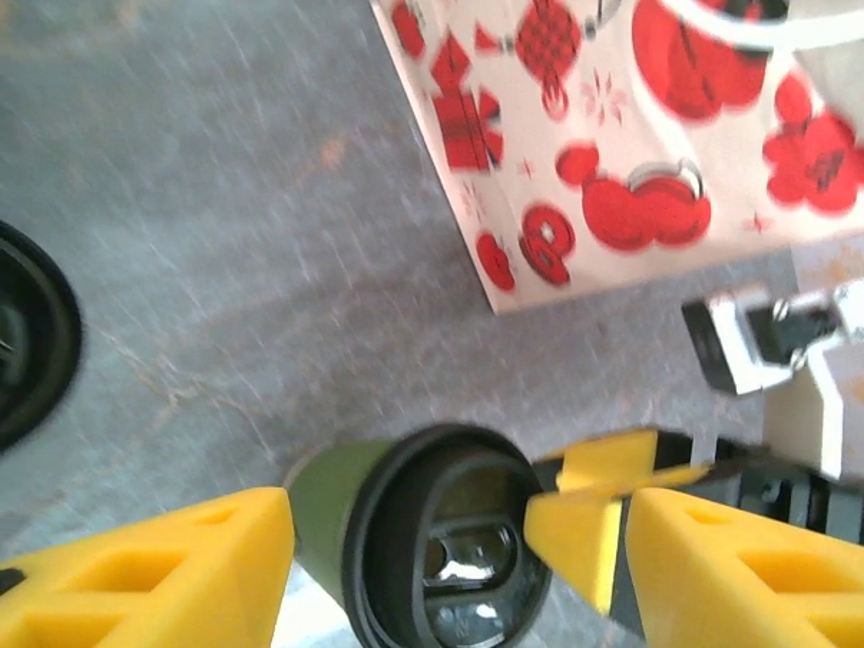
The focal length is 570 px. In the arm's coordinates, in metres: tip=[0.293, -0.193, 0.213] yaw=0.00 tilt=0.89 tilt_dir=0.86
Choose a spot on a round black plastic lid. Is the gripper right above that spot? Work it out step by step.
Round black plastic lid: pixel (39, 311)
Going straight down, the gripper lands at: (184, 449)
Gap right in the picture ≈ -0.059 m
Gap up in the picture ≈ 0.052 m
Picture right, in the arm's axes = (cos(yaw), sin(yaw)) = (cos(0.00), sin(0.00)) = (1.000, 0.000)
Picture up, in the arm's axes = (-sin(yaw), cos(yaw)) = (0.000, 1.000)
Move = gap right · picture right + gap up · picture up = -0.059 · (1.000, 0.000) + 0.052 · (0.000, 1.000) = (-0.059, 0.052) m
Target = tip + move = (0.293, -0.193) + (-0.059, 0.052) = (0.234, -0.141) m
Length of the move = √((-0.059)² + 0.052²) = 0.079 m
Lined up (within 0.02 m)? 0.079 ≥ 0.02, so no
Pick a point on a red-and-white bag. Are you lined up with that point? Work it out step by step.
Red-and-white bag: pixel (635, 121)
Going straight down, the gripper lands at: (184, 449)
Gap right in the picture ≈ 0.135 m
Gap up in the picture ≈ 0.135 m
Picture right, in the arm's axes = (cos(yaw), sin(yaw)) = (cos(0.00), sin(0.00)) = (1.000, 0.000)
Picture up, in the arm's axes = (-sin(yaw), cos(yaw)) = (0.000, 1.000)
Move = gap right · picture right + gap up · picture up = 0.135 · (1.000, 0.000) + 0.135 · (0.000, 1.000) = (0.135, 0.135) m
Target = tip + move = (0.293, -0.193) + (0.135, 0.135) = (0.428, -0.058) m
Length of the move = √(0.135² + 0.135²) = 0.191 m
Lined up (within 0.02 m)? 0.191 ≥ 0.02, so no
